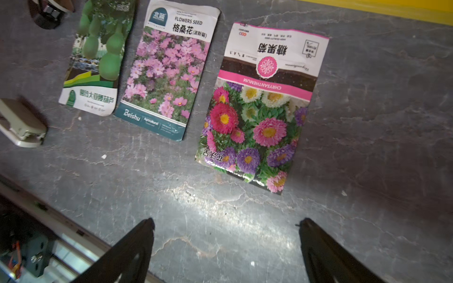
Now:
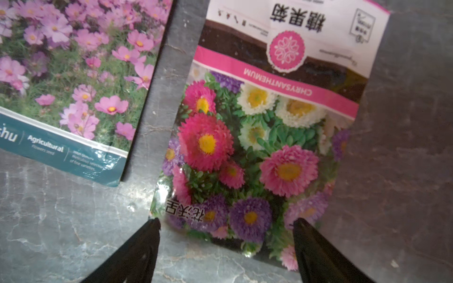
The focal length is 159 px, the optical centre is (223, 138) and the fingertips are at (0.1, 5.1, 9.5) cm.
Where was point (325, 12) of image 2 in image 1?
[286, 44]
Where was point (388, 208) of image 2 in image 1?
[337, 155]
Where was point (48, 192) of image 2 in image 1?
[149, 146]
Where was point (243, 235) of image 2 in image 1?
[244, 169]
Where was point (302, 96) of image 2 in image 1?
[276, 90]
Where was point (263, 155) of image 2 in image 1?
[254, 124]
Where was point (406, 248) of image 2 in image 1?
[352, 183]
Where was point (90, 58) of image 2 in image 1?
[171, 80]
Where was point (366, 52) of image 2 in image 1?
[314, 62]
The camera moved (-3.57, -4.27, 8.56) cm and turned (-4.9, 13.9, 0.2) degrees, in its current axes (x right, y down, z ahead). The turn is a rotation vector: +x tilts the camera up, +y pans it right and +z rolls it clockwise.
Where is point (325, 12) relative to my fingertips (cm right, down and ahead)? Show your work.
Match in image 1: (286, 44)
Lens distortion: small
With the camera's turn undone = (286, 44) rotated by (4.9, -13.9, -0.2) degrees = (246, 31)
Shift in x = 246 - 325 = -79 px
Pixels from centre = 246 - 223 = 23 px
Depth = (focal length * move right - pixels from centre * move ahead) / shift = (159 * (-3.57) - 23 * 8.56) / (-79) = (-567.63 - 196.88) / (-79) = -764.51 / (-79) = 9.7 cm
Right of the camera: about 6.2 cm
Down from the camera: about -7.2 cm
From the fingertips = (right, down, depth) - fingertips = (6.2, -7.2, 9.7) - (0.1, 5.1, 9.5) = (6.1, -12.3, 0.2) cm
Between the fingers? no
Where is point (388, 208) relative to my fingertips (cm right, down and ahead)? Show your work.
Match in image 1: (337, 155)
Lens distortion: small
With the camera's turn undone = (337, 155) rotated by (4.9, -13.9, -0.2) degrees = (286, 140)
Shift in x = 286 - 388 = -102 px
Pixels from centre = 286 - 223 = 63 px
Depth = (focal length * move right - pixels from centre * move ahead) / shift = (159 * (-3.57) - 63 * 8.56) / (-102) = (-567.63 - 539.28) / (-102) = -1106.91 / (-102) = 10.9 cm
Right of the camera: about 11.3 cm
Down from the camera: about 4.5 cm
From the fingertips = (right, down, depth) - fingertips = (11.3, 4.5, 10.9) - (0.1, 5.1, 9.5) = (11.2, -0.6, 1.4) cm
Between the fingers? no
